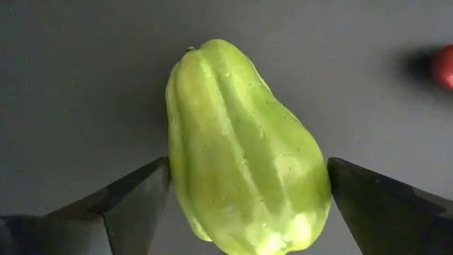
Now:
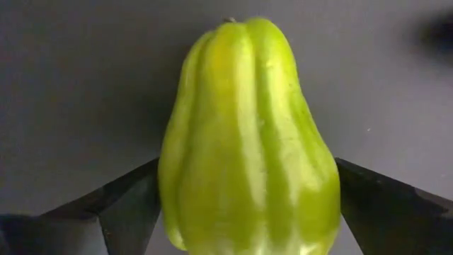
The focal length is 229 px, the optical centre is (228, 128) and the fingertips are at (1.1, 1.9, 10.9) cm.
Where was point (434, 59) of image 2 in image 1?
[413, 84]
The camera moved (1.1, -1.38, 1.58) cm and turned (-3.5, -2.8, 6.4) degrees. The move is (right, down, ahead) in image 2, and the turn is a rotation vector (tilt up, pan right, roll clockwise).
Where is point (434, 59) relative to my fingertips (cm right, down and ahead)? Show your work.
Match in image 1: (413, 84)
Lens distortion: small, but the shift is too small to rely on once the turn is undone
Depth ≈ 11.8 cm
Right of the camera = (x − centre x) × depth ÷ focal length = (434 − 228) × 11.8 ÷ 229 = 10.6 cm
Down from the camera = (y − centre y) × depth ÷ focal length = (59 − 128) × 11.8 ÷ 229 = -3.6 cm
From the fingertips = (right, down, depth) − fingertips = (10.6, -3.6, 11.8) − (1.1, 1.9, 10.9) = (9.5, -5.5, 0.9) cm
If I closed now, would that point be between the fingertips? no
